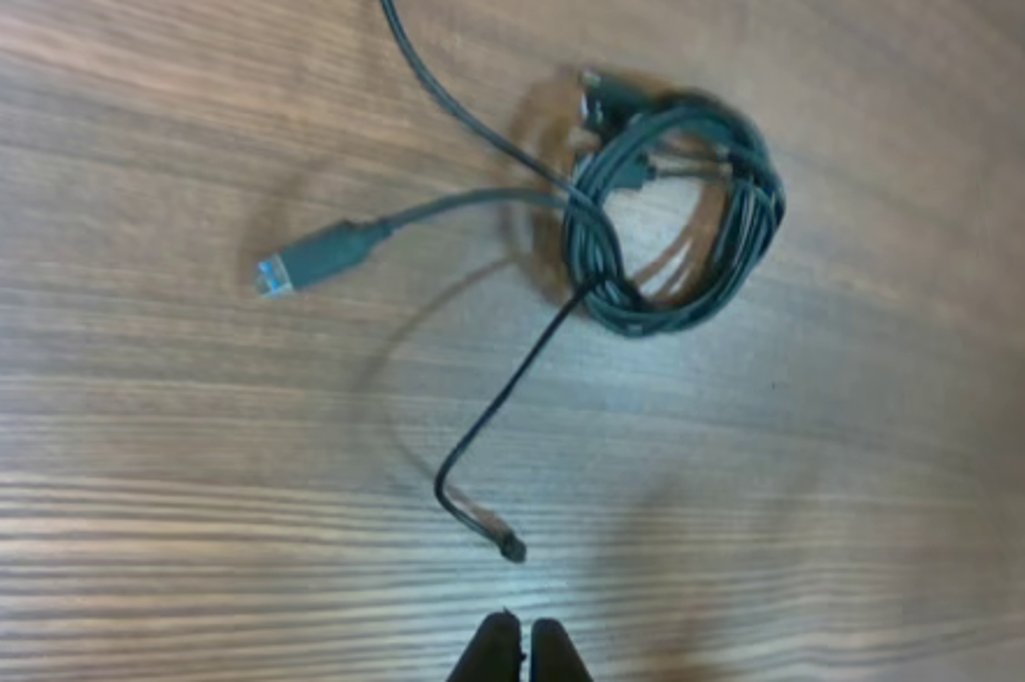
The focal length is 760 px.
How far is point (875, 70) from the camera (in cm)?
35.3
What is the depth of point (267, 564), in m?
0.287
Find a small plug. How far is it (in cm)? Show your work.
Location: (332, 247)
Opposite edges: (255, 283), (389, 226)
Span in pixels = sqrt((389 - 255)^2 + (283 - 226)^2) = 146 px
Actual span: about 4.8 cm
Depth = focal length * actual span / span in pixels = 760 * 4.8 / 146 = 25.0 cm
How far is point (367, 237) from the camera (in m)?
0.240
